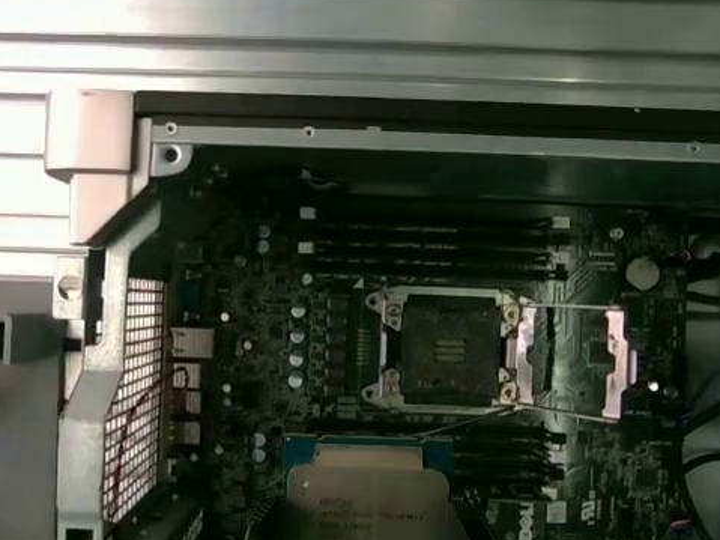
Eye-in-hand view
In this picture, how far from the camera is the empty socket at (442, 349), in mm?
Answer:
360
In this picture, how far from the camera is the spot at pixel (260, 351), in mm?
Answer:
358
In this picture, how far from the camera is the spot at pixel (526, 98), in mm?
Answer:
391
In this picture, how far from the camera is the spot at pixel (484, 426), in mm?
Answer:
358
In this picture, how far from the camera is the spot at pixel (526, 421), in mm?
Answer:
360
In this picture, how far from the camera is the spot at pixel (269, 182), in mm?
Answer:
336
